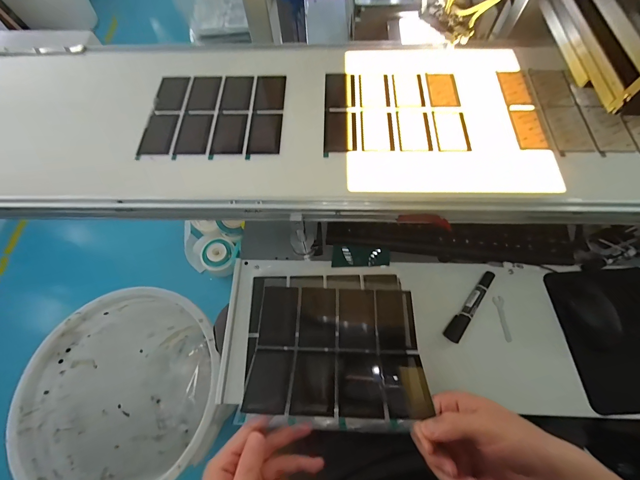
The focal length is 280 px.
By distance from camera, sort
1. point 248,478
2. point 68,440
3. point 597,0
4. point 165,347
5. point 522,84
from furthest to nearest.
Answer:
1. point 165,347
2. point 68,440
3. point 522,84
4. point 597,0
5. point 248,478

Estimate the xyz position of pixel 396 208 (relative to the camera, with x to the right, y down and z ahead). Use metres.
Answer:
(0.108, -0.044, 0.404)

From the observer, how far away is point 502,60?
1.676 ft

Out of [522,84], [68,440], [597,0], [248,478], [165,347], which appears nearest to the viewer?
[248,478]

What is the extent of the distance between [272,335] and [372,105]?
15.62 inches

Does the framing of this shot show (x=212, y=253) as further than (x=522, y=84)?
Yes

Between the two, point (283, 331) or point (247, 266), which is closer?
point (283, 331)

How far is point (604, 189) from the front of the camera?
43.2 cm

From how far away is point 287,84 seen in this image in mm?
494

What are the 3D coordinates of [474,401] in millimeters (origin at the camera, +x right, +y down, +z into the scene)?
(172, 180, 319)

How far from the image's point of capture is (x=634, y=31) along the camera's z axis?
32.3cm

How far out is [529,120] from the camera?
1.470 feet

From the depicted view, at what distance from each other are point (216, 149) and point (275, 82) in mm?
170

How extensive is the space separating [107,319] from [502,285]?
953mm

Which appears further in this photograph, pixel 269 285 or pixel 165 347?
pixel 165 347

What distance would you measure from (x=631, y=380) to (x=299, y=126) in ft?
2.104

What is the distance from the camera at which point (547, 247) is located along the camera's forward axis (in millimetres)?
517

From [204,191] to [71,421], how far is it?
2.484 ft

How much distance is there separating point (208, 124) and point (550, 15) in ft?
1.857

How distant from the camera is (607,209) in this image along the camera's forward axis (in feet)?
1.249

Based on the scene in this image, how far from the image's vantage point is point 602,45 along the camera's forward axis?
14.13 inches

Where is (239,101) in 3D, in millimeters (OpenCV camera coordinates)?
(-136, -234, 483)

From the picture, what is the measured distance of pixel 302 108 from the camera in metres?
0.471
